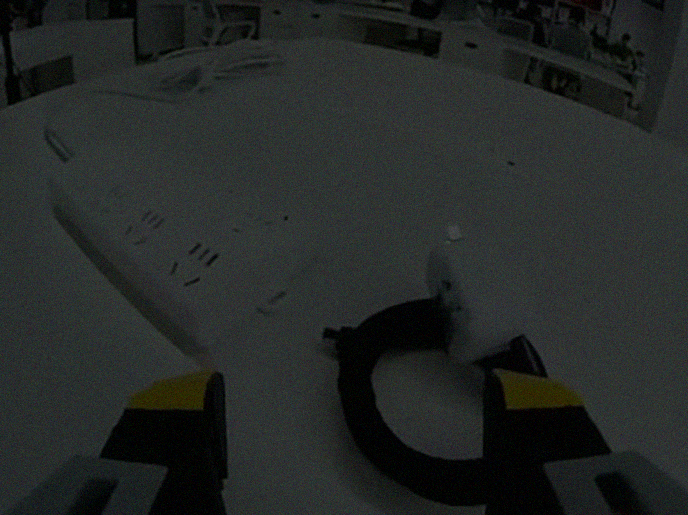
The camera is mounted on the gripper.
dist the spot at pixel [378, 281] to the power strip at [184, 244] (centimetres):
10.9
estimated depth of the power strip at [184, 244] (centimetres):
18.0
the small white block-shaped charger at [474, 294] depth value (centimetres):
14.6
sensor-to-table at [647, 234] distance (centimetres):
28.7
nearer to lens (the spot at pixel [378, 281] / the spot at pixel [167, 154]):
spot at pixel [378, 281]
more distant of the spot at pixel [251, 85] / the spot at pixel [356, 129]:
spot at pixel [251, 85]
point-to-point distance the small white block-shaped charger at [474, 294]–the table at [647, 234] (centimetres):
28.1
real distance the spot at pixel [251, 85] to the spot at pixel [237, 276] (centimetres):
43.7
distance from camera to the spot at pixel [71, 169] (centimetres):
23.5
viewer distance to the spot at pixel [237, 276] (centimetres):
17.2
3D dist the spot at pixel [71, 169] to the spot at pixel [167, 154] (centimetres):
10.2
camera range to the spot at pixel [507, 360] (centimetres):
15.7
